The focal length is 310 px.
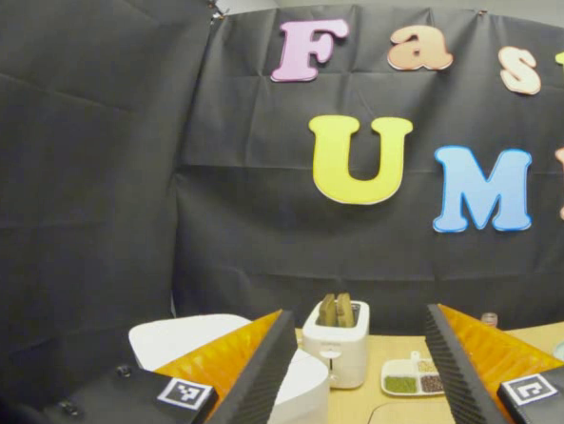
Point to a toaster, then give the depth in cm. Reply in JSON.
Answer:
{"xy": [340, 336], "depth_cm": 56.9}

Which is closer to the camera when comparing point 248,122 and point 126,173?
point 126,173

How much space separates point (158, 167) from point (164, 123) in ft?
0.669

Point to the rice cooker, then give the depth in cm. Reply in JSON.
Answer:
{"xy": [297, 394], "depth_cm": 33.6}

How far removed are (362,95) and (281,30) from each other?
54.6 centimetres

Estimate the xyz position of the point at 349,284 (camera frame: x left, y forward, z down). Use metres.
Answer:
(-0.214, 0.971, 0.277)

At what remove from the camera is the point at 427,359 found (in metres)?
0.640

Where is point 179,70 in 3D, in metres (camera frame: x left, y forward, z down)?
(0.498, 1.175, -0.677)

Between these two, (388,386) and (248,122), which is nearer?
(388,386)

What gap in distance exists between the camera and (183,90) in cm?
121.7

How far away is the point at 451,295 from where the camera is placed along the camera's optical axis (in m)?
0.857

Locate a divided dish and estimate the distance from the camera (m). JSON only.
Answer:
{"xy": [413, 377], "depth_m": 0.567}

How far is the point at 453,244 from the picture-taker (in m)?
0.861

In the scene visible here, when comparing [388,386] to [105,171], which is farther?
[105,171]

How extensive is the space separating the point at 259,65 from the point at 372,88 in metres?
0.520

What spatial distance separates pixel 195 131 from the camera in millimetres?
1229

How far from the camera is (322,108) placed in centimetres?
104.9

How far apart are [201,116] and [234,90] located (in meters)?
0.190

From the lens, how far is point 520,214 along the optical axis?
783mm

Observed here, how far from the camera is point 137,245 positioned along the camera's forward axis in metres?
1.051
